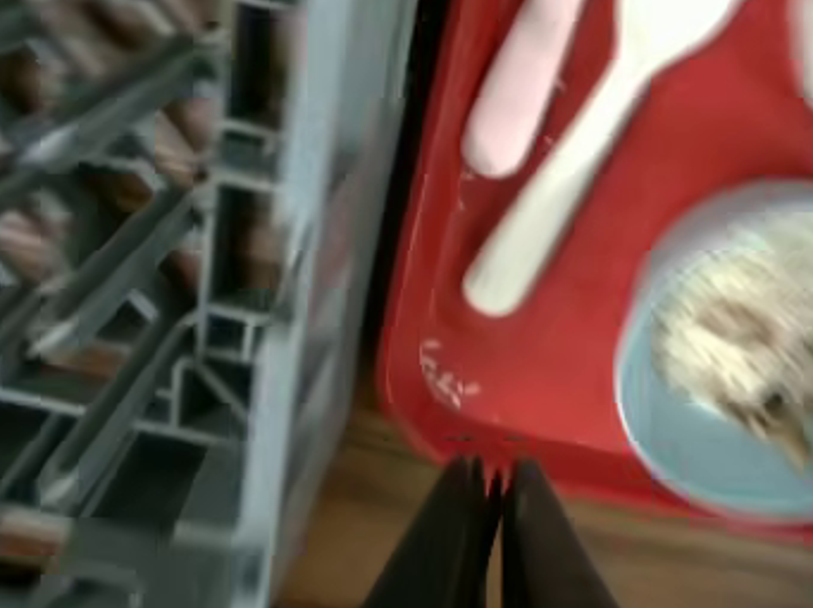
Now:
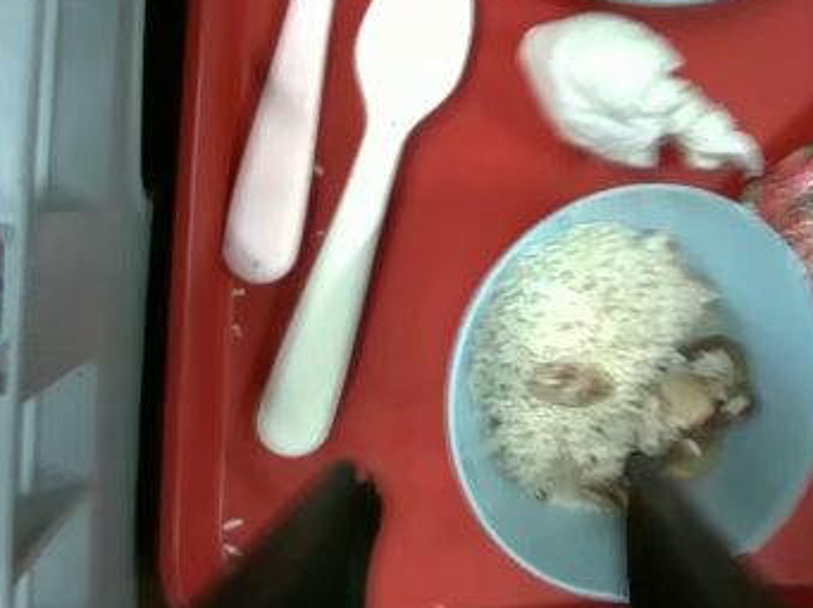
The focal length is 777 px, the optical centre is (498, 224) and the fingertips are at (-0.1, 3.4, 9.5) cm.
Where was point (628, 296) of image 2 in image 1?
out of view
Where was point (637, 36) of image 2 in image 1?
out of view
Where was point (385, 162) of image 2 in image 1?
[622, 97]
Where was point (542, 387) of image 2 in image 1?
[712, 318]
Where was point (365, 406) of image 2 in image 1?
[557, 289]
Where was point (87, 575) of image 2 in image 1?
[328, 391]
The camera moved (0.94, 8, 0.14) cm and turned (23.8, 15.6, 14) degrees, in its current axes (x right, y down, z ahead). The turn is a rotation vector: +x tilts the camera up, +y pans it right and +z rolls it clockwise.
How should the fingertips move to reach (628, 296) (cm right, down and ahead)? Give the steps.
In image 1: out of view, so can't triangulate
Depth ~ 25.6 cm
Right of the camera = (x - centre x) * depth / focal length = (628 - 498) * 25.6 / 777 = 4.3 cm
Down from the camera = (y - centre y) * depth / focal length = (296 - 224) * 25.6 / 777 = 2.4 cm
Offset = (right, down, depth) - fingertips = (4.3, 2.4, 25.6) - (-0.1, 3.4, 9.5) = (4.4, -1.0, 16.1) cm
Is that point where the fingertips would close? no
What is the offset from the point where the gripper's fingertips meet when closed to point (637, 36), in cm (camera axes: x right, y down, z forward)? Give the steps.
In image 1: out of view, so can't triangulate
Depth ~ 24.0 cm
Right of the camera = (x - centre x) * depth / focal length = (637 - 498) * 24.0 / 777 = 4.3 cm
Down from the camera = (y - centre y) * depth / focal length = (36 - 224) * 24.0 / 777 = -5.8 cm
Offset = (right, down, depth) - fingertips = (4.3, -5.8, 24.0) - (-0.1, 3.4, 9.5) = (4.4, -9.2, 14.5) cm
Is that point where the fingertips would close? no
